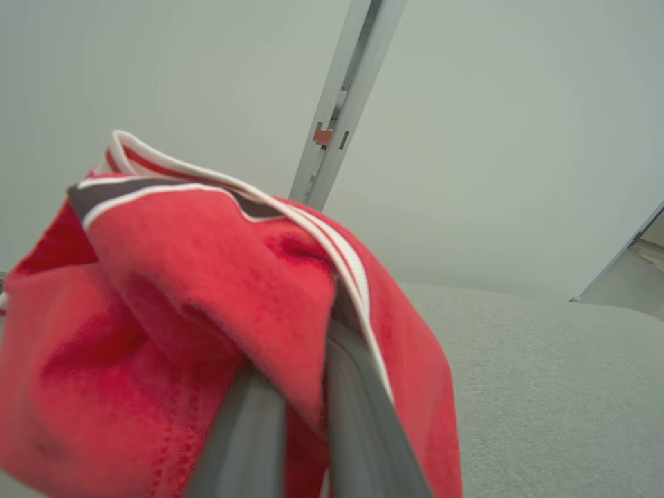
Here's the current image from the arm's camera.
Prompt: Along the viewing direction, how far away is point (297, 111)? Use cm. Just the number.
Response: 59.2

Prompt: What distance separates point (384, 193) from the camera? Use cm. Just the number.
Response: 73.3

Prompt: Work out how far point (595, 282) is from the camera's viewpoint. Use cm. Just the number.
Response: 110.8

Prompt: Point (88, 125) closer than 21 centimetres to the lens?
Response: No.

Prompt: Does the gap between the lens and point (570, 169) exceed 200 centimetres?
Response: No.

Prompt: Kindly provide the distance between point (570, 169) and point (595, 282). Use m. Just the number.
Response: 0.471

